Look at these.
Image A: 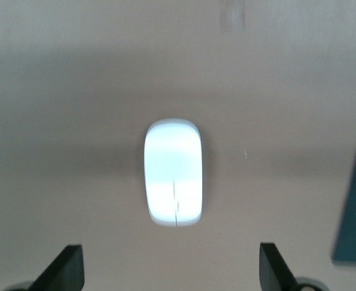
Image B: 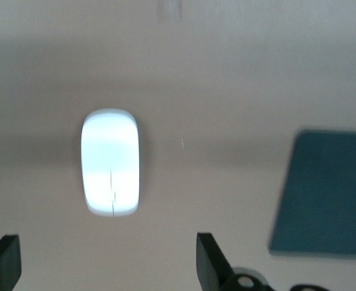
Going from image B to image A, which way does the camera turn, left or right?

left

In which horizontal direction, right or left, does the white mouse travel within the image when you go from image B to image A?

right

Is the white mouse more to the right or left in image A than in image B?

right

